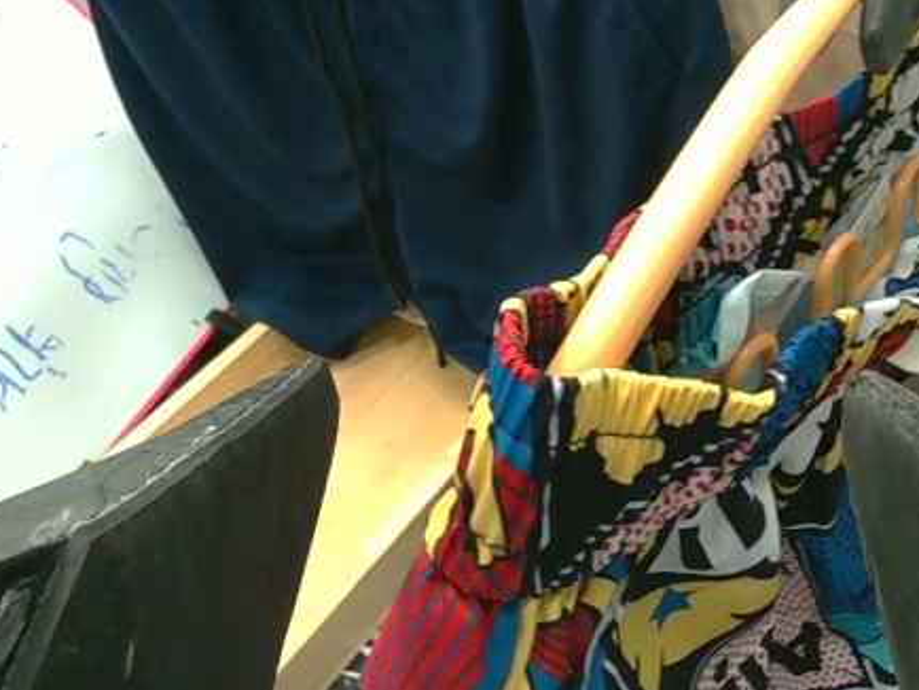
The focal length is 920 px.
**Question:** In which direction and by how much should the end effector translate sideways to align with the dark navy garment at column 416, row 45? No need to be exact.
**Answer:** left by 0.11 m

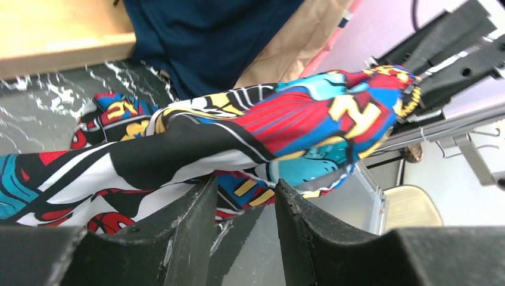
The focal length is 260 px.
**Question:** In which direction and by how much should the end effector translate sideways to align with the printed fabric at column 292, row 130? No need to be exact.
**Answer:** right by 0.02 m

